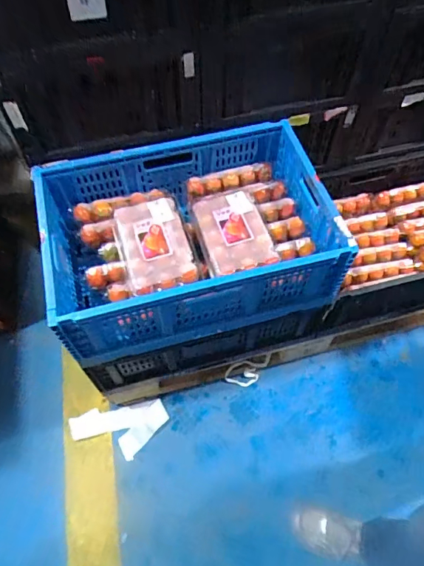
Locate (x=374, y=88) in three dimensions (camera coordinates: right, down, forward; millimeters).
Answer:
(368, -442, 967)

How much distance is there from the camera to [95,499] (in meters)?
1.07

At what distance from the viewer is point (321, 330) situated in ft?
3.66

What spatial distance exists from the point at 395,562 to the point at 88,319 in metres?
0.79

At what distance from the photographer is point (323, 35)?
2.684 feet

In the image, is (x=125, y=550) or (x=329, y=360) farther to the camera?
(x=329, y=360)

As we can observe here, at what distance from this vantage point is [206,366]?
1138 mm

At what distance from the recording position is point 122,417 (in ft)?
3.88

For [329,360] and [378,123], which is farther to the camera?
[329,360]

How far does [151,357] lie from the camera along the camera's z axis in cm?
98.7

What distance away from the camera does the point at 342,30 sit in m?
0.82

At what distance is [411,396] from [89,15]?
1.19m

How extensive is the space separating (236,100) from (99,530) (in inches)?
41.69

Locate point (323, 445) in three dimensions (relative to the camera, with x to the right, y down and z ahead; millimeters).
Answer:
(304, 440, 1157)

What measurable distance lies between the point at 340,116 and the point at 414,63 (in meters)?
0.18

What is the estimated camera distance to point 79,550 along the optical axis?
1029 millimetres

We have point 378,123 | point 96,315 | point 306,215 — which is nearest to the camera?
point 96,315

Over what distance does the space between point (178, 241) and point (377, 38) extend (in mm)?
570

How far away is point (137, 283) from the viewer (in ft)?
2.63

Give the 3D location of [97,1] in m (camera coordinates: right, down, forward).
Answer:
(-0.180, -0.444, 0.674)

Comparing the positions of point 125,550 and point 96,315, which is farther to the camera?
point 125,550

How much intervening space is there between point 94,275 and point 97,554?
687 millimetres

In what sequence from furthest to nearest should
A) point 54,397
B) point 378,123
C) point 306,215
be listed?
point 54,397 > point 378,123 > point 306,215
